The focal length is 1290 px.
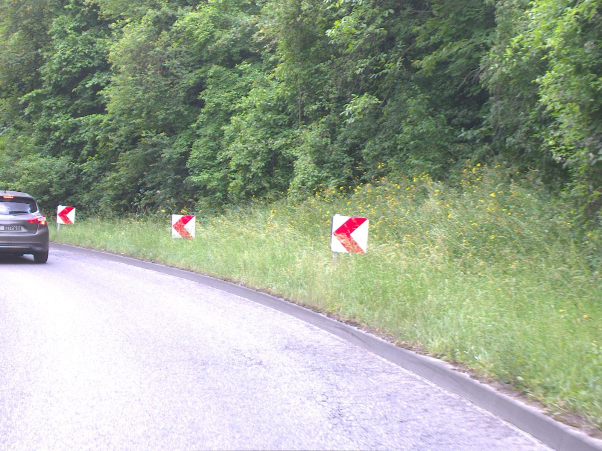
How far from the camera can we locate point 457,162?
23.2 metres

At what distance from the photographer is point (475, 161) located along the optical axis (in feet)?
72.8

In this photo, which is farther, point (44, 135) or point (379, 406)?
point (44, 135)

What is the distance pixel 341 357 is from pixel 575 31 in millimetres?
4437

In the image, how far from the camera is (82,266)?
26.3m

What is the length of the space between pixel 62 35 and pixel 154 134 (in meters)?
12.3

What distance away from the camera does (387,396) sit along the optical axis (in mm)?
10073

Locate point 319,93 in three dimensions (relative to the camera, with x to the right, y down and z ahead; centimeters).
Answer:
(39, -284, 2794)

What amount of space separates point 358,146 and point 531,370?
17944mm

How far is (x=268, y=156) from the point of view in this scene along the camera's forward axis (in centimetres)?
2958

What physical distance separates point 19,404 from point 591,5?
7.93 meters

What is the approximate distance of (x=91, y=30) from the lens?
42.1 meters

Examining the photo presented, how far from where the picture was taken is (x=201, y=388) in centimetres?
1052

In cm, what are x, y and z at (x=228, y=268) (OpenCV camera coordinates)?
(-124, 74, 2208)

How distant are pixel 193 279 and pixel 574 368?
14.7 m

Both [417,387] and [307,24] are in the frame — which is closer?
[417,387]

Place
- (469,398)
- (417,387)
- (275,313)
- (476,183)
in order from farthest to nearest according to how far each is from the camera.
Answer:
(476,183) → (275,313) → (417,387) → (469,398)

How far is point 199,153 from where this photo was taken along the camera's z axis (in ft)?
113

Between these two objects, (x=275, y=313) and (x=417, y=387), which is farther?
(x=275, y=313)

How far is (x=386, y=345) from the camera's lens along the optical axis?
12.6m

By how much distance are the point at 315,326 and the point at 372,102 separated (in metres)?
8.22

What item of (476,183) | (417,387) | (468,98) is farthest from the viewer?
(468,98)

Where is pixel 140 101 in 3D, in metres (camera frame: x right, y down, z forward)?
(-4.37, -3.35, 34.93)
